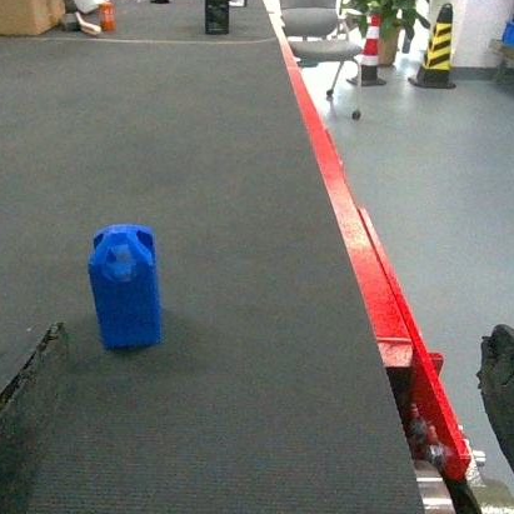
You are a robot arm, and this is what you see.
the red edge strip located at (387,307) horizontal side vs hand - right
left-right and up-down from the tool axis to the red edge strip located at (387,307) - right by 0.133 metres; down by 0.222 metres
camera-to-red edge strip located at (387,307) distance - 0.453 metres
